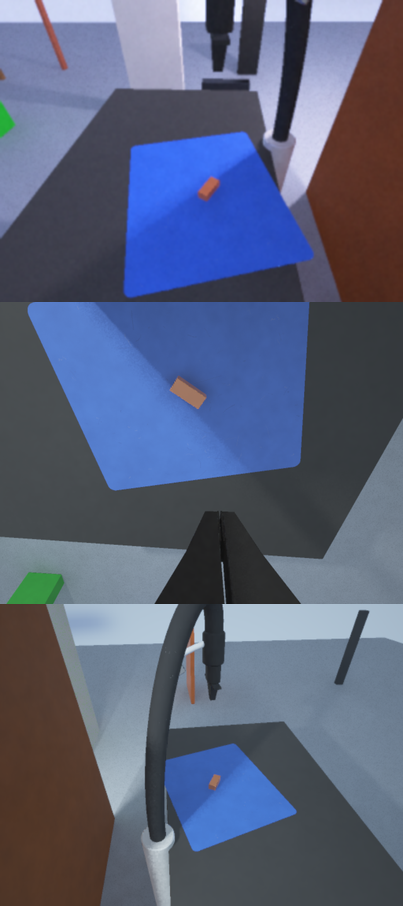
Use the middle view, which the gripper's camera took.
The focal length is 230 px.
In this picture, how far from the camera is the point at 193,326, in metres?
0.339 metres or so.
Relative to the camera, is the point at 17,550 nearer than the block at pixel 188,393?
Nope
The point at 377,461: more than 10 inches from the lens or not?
Yep
